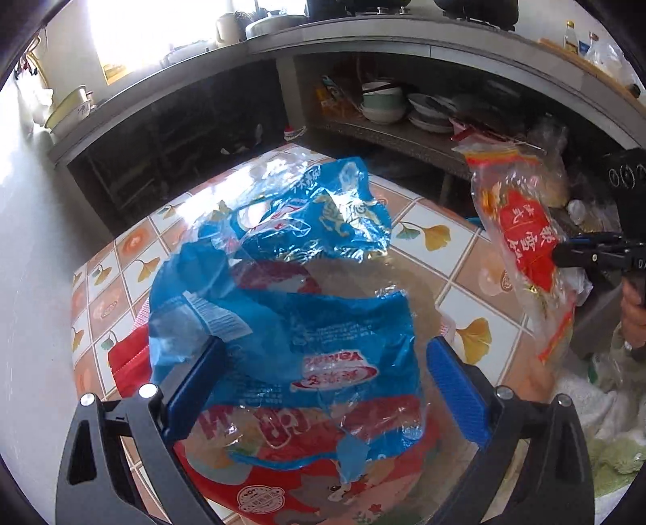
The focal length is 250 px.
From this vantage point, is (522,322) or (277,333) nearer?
(277,333)

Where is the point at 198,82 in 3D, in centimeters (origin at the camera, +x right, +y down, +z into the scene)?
(-52.7, -79.9, 71.8)

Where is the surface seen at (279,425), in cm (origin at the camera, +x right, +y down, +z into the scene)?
(-2.0, 6.9, 9.5)

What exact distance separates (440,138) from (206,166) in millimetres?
1169

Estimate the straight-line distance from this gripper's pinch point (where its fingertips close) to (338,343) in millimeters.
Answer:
31

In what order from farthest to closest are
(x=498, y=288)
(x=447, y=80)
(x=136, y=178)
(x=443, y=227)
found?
(x=136, y=178), (x=447, y=80), (x=443, y=227), (x=498, y=288)

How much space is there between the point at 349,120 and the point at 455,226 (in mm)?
737

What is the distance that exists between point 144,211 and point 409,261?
1.492m

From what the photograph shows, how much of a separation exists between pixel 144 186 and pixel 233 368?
1.476 metres

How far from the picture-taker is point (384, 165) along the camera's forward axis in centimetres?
111.9

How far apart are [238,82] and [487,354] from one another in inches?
57.09

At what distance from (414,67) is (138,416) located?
132.5 cm

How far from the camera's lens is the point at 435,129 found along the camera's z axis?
679 mm

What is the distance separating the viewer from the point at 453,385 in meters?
0.080

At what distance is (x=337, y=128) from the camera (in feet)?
2.816

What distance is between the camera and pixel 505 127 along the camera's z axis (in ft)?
1.682

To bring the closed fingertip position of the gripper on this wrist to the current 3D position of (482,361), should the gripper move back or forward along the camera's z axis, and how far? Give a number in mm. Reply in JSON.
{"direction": "forward", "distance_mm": 53}

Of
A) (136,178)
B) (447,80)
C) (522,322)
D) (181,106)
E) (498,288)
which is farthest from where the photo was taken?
(136,178)

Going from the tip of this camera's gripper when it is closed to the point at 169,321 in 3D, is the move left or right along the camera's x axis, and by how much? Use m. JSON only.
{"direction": "left", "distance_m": 0.071}

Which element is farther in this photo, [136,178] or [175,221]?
[136,178]

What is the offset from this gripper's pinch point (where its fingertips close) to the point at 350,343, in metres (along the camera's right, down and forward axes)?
(0.011, -0.005, -0.029)

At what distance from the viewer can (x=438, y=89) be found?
73.1 cm

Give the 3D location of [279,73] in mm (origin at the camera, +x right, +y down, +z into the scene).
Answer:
(-184, -830, 783)

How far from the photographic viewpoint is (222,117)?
1.063m

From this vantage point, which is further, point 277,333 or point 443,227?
point 443,227

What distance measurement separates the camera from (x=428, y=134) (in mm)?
698

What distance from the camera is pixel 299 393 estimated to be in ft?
0.318
